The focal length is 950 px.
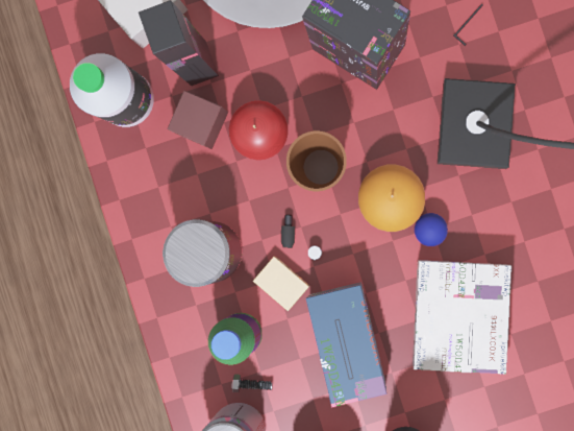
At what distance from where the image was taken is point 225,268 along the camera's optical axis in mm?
1053

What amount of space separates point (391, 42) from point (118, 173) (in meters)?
0.392

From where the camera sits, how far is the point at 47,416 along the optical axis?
2046 millimetres

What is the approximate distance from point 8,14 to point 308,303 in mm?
1286

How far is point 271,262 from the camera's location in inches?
44.67

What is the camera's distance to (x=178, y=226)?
1.057m

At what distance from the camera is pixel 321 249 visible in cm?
115.0

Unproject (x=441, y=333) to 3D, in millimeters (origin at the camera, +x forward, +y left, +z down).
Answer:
(1083, -177, 135)

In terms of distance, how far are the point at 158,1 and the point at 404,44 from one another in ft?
0.959

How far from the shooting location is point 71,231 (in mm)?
2051

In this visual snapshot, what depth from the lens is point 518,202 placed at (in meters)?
1.130

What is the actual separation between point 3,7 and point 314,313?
4.287ft

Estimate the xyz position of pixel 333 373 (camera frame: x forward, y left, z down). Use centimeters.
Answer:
(107.3, -5.3, 17.8)

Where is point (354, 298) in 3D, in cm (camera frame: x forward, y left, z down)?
(107.3, -7.7, 9.4)

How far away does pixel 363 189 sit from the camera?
1.093m

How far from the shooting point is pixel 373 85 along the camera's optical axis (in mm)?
1126
